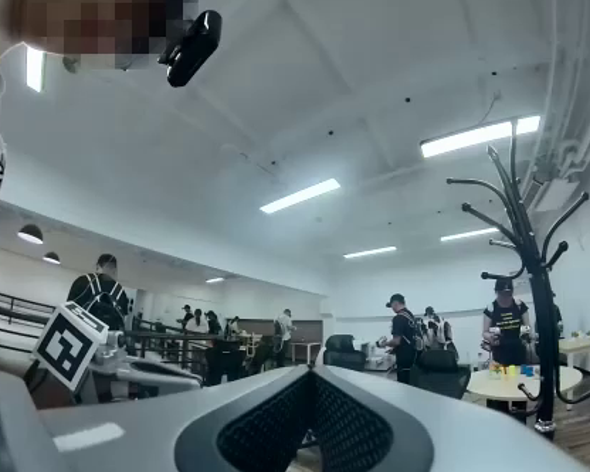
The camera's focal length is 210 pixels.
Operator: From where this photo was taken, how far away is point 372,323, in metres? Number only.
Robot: 4.855
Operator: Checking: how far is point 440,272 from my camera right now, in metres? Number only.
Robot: 4.274
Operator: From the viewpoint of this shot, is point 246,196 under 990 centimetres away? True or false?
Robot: True.
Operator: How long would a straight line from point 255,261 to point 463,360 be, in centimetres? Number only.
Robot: 493.8
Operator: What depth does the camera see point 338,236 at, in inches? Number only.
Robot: 194.9
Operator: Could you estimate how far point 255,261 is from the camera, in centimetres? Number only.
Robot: 409.5
